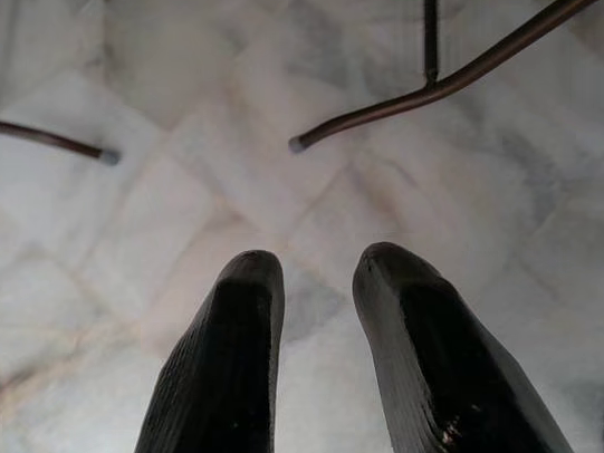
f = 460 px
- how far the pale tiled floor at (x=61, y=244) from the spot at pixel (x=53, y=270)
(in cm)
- 4.7 centimeters
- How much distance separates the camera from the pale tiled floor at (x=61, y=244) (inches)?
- 30.9 inches
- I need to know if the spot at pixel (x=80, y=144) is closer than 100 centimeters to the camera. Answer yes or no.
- Yes
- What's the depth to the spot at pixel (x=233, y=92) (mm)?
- 825 millimeters
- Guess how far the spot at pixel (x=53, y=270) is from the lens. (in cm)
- 77.6 centimeters
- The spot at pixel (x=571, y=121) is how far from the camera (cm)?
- 73.1 centimeters
